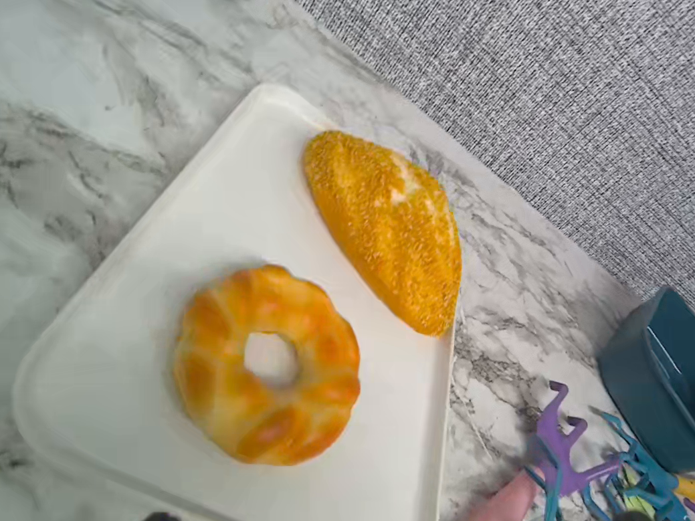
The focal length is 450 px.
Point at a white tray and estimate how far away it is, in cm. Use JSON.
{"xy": [344, 511], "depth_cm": 24.3}
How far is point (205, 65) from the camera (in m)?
0.348
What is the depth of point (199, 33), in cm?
36.0
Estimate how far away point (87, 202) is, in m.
0.239
